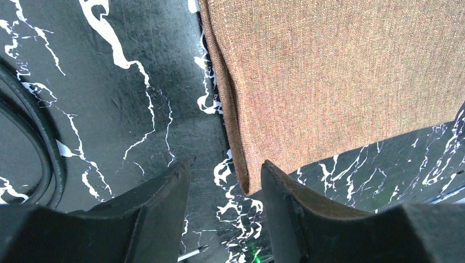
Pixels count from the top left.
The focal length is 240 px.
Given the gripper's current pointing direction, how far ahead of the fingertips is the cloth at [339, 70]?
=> Roughly 0.082 m ahead of the tips.
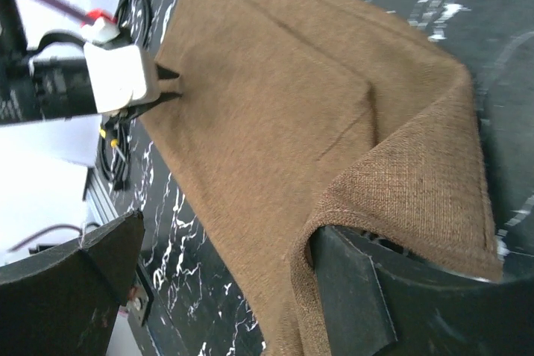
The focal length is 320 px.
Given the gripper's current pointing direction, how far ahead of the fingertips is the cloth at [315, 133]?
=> Roughly 0.107 m ahead of the tips.
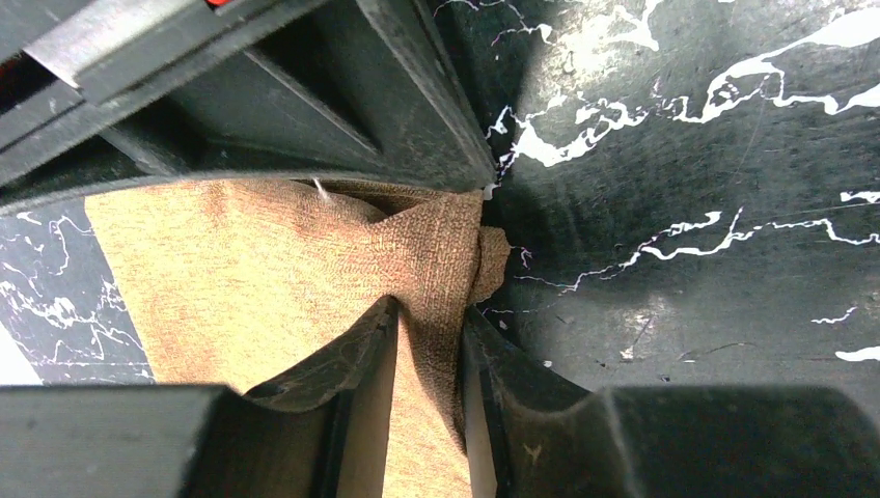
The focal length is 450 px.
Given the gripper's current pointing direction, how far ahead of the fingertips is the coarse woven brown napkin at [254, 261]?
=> Roughly 0.038 m ahead of the tips.
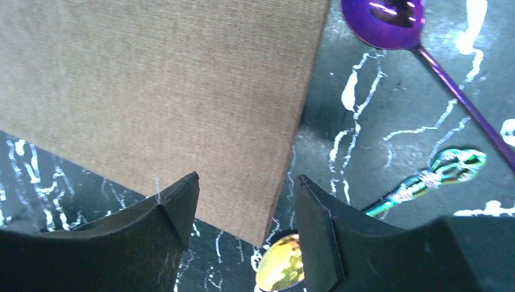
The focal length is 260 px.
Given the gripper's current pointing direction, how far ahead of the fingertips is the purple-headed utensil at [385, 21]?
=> Roughly 0.073 m ahead of the tips.
